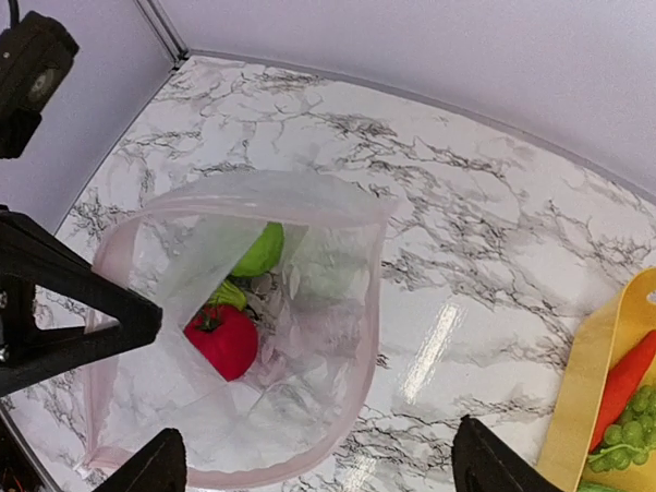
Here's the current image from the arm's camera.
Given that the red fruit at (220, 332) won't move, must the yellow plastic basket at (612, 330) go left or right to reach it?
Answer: Left.
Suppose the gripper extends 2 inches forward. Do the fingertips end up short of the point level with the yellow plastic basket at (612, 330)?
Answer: Yep.
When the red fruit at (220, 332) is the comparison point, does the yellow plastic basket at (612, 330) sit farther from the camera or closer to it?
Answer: Closer.
